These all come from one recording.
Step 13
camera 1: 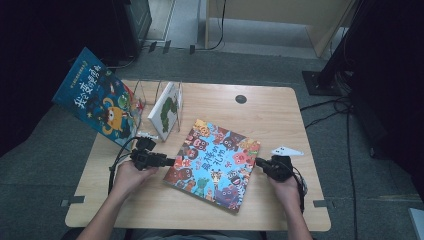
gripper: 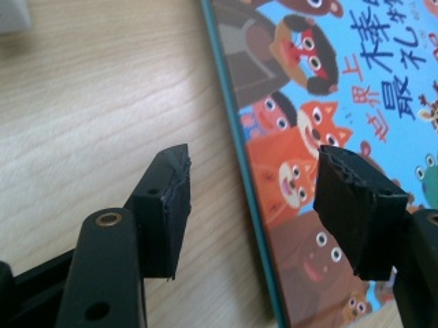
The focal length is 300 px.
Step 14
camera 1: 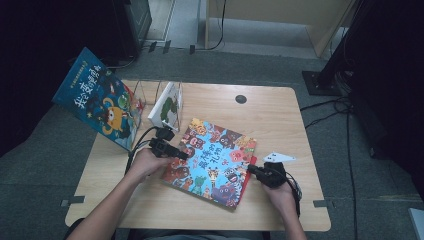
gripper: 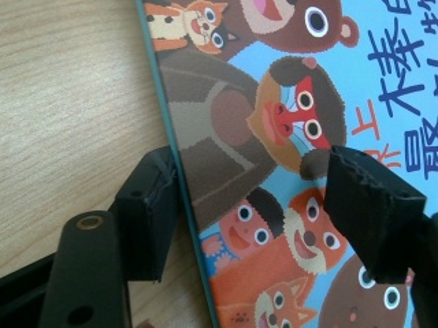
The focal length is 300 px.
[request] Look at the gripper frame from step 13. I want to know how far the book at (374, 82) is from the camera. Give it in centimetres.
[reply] 16.4 cm
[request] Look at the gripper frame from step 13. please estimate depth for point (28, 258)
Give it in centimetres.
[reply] 9.9 cm
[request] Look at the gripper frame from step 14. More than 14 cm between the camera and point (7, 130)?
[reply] No
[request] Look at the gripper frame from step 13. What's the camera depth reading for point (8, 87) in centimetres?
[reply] 10.9 cm
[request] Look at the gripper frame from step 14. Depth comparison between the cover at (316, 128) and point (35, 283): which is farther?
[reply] The cover at (316, 128)
